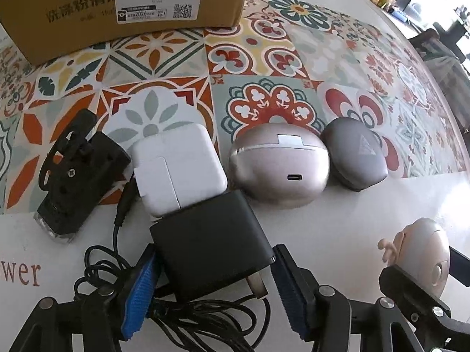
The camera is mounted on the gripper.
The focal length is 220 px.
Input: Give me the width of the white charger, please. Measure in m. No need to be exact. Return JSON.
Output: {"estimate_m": 0.04}
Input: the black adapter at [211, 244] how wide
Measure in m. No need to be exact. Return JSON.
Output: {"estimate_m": 0.05}
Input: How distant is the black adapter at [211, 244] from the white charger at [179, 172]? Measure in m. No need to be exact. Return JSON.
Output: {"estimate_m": 0.04}
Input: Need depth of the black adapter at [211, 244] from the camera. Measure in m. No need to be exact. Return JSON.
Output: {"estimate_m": 0.10}
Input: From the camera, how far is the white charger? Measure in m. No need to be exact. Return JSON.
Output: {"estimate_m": 0.11}
